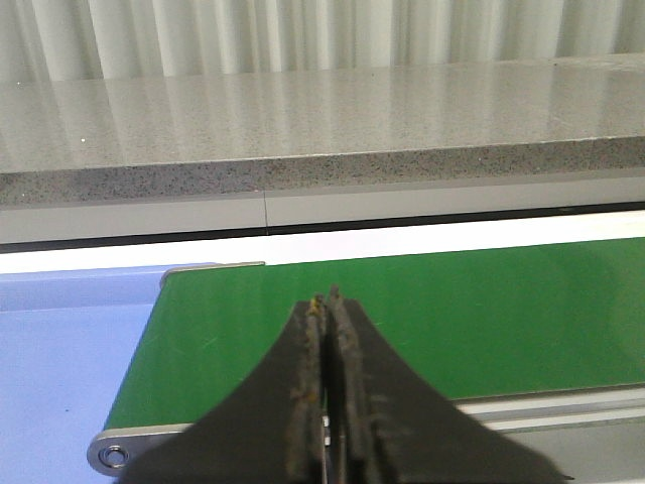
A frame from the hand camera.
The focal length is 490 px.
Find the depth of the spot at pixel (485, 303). 33.2 cm
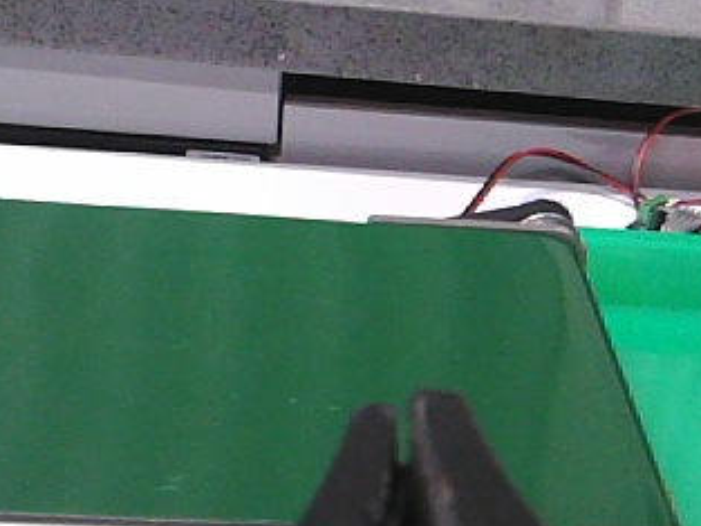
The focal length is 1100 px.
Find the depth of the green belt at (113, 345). 32.0 cm
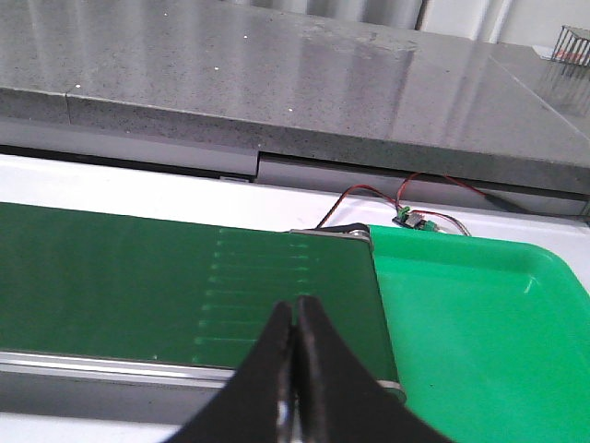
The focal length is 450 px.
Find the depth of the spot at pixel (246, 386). 7.5 cm
